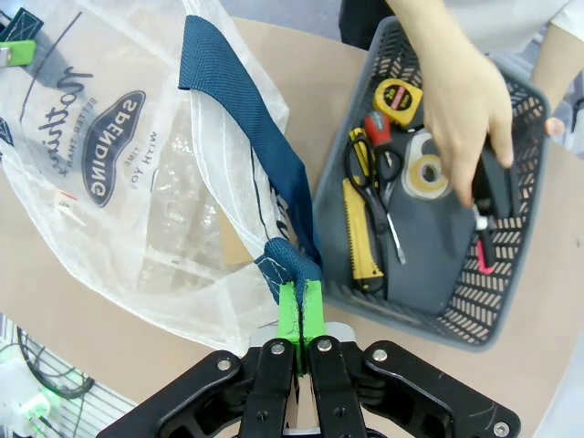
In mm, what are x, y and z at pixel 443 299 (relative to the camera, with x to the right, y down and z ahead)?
(198, 98, 400)

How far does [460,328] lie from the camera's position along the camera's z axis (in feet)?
1.140

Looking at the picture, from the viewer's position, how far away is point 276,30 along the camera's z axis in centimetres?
42.7

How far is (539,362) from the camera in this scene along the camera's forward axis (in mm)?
386

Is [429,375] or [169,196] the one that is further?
[169,196]

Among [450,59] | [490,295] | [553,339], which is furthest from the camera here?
[553,339]

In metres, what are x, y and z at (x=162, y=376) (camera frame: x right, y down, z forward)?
(-0.181, 0.211, 0.407)

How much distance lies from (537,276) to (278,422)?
491 millimetres

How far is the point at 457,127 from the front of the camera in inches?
9.92

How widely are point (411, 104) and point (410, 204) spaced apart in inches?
5.14

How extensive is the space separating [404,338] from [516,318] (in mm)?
179

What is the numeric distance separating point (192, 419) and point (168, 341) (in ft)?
1.208

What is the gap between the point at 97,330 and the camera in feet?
1.356

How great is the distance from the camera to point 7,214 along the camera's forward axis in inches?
16.95

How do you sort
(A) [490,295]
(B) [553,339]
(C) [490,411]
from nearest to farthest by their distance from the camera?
(C) [490,411] < (A) [490,295] < (B) [553,339]

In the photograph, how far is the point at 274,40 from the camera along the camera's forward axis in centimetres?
42.6

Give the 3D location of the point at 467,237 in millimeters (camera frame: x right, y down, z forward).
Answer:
(234, 17, 403)

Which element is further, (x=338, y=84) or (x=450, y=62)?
(x=338, y=84)

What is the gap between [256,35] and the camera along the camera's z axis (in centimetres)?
42.8

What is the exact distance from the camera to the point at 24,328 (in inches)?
16.47

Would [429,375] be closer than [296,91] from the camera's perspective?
Yes

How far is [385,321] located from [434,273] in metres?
0.144

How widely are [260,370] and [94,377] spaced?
475 millimetres
